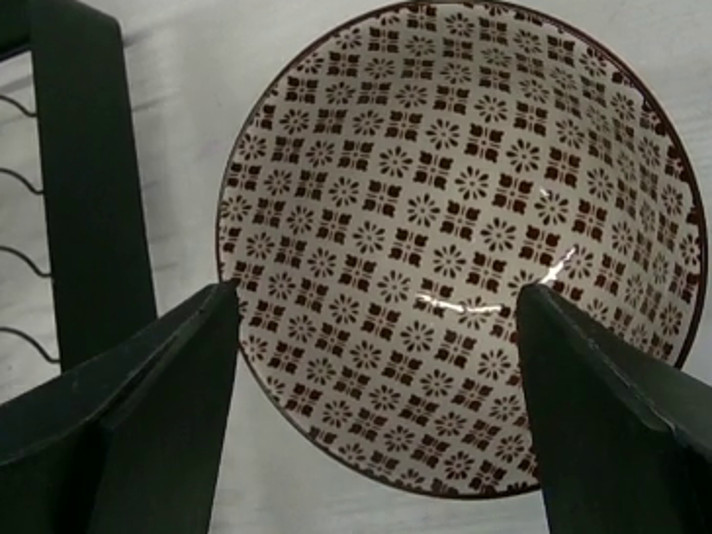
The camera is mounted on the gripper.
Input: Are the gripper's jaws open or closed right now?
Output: Open
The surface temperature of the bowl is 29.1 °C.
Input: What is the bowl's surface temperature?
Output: The bowl's surface temperature is 29.1 °C.
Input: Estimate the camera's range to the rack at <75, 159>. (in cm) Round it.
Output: Around 27 centimetres.
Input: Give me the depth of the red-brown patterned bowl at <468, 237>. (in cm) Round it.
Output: Around 21 centimetres.
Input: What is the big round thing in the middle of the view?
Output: A patterned bowl
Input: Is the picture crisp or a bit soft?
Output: A bit soft
